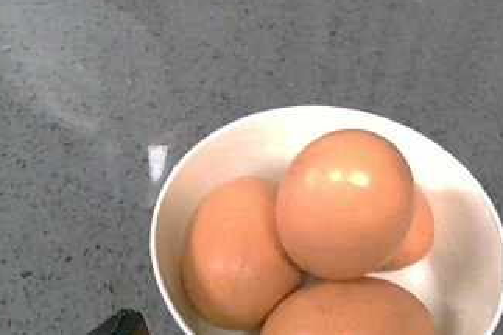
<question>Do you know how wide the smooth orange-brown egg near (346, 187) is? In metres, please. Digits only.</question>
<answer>0.04</answer>
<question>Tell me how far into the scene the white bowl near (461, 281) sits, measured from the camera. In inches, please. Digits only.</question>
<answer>9</answer>
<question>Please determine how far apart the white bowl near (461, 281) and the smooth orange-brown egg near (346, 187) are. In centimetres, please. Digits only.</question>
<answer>8</answer>
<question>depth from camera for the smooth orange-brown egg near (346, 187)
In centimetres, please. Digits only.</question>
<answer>18</answer>
